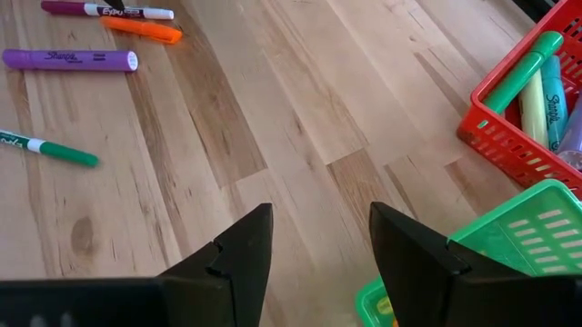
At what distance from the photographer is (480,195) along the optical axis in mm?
240

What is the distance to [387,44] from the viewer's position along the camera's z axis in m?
0.297

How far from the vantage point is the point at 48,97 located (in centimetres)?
27.3

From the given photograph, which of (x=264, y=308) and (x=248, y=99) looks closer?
(x=264, y=308)

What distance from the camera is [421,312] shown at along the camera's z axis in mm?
71

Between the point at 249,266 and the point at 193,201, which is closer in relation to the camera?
the point at 249,266

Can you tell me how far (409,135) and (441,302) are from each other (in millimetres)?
215

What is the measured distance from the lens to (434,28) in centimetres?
30.5

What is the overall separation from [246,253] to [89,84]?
0.970 ft

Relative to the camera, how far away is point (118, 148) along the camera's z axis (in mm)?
255

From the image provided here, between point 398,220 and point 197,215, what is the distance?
0.602 feet

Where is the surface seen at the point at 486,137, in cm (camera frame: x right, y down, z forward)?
(14.7, -2.0, 22.9)

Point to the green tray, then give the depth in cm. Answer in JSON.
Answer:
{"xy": [527, 227], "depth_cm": 20.9}

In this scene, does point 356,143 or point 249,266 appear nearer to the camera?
point 249,266

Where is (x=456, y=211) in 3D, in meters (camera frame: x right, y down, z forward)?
(0.127, 0.038, 0.235)

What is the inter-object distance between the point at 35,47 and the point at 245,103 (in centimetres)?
22.5

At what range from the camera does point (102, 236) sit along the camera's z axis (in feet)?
0.745

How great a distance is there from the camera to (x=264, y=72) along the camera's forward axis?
0.934 feet
